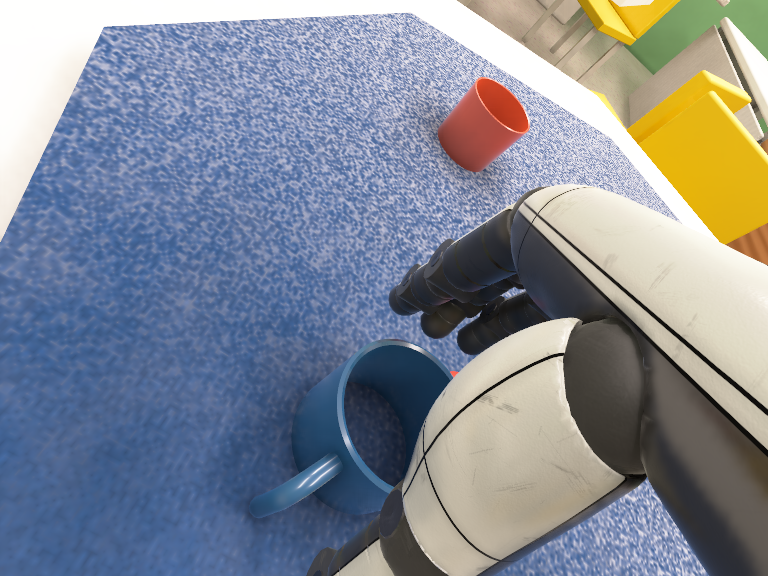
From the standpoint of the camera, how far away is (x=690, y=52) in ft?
11.03

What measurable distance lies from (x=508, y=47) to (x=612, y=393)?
3.061 ft

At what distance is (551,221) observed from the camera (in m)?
0.14

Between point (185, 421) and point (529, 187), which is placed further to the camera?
point (529, 187)

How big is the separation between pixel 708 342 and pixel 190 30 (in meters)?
0.46

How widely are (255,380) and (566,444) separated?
23.7cm

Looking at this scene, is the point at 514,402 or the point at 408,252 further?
the point at 408,252

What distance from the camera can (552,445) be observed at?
3.81 inches

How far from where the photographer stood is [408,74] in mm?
579

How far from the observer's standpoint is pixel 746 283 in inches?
3.37

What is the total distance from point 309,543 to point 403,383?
10.9 cm

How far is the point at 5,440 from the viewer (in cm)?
22.4

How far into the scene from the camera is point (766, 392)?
0.07 m

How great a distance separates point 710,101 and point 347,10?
1.22m

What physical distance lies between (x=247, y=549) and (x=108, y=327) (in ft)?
0.46

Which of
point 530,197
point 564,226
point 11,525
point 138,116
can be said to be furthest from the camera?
point 138,116

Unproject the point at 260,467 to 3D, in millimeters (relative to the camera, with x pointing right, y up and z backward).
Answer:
(-70, -101, -279)

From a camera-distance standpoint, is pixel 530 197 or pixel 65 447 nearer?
pixel 530 197

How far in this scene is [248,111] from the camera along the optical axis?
1.337 feet

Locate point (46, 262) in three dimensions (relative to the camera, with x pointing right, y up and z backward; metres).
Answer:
(-0.184, 0.014, -0.269)

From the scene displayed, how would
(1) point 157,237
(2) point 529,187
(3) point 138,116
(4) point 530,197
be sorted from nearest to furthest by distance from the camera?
(4) point 530,197
(1) point 157,237
(3) point 138,116
(2) point 529,187

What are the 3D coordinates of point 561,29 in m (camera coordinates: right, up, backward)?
(1.346, 1.960, -3.748)

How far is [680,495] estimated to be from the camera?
79 millimetres
